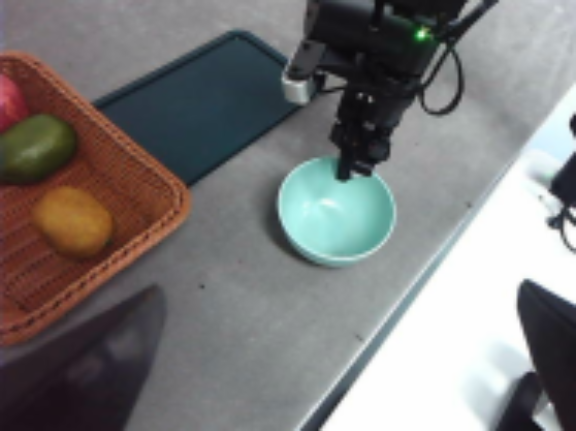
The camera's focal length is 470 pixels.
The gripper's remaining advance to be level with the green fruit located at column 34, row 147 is 33 cm.
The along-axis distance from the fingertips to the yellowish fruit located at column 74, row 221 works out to 27 cm.
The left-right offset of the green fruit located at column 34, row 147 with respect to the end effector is 29 cm to the left.
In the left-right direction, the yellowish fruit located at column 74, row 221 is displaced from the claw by 24 cm to the left.
